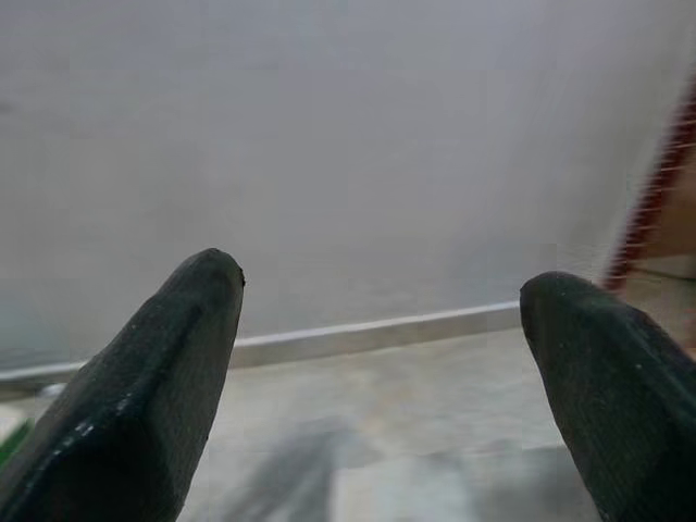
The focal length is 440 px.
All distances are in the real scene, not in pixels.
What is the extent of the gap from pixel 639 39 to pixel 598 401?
37.34 inches

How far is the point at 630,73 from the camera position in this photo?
798 mm

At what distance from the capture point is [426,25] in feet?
2.435

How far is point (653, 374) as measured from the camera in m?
0.062

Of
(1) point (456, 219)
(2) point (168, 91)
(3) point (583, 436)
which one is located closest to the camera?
(3) point (583, 436)

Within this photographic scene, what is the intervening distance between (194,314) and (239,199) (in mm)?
774

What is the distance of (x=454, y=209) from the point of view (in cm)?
88.8

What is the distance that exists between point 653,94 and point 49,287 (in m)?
1.210

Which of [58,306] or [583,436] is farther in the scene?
[58,306]

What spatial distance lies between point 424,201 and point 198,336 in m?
0.826

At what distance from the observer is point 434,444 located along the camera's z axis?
89.8 centimetres

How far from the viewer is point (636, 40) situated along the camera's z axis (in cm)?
77.7

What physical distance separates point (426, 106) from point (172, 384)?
0.792m

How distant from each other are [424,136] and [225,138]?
0.359 meters

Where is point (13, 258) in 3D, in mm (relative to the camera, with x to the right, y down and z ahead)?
(-618, -2, 802)

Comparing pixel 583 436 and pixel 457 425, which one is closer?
pixel 583 436

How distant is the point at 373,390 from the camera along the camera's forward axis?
100.0cm

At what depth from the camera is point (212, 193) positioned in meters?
0.803

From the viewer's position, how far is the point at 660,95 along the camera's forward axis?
0.821 m

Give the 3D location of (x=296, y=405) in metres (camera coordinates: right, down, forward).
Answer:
(-0.117, 0.326, 0.978)

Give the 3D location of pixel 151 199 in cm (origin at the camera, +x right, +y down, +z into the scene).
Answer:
(-35.9, -10.8, 79.4)

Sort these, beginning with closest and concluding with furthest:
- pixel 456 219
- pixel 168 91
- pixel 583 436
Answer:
pixel 583 436, pixel 168 91, pixel 456 219

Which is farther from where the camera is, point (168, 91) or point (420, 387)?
point (420, 387)
